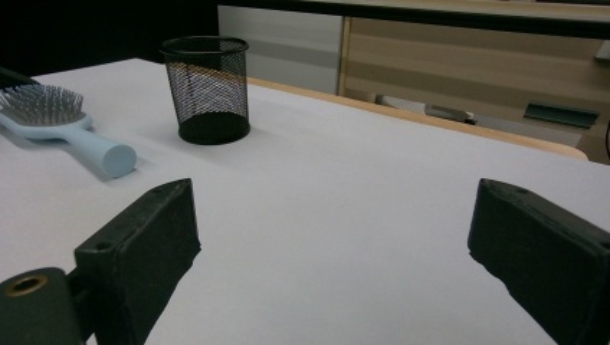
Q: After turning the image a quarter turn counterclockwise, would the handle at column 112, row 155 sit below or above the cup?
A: below
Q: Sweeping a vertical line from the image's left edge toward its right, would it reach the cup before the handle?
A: no
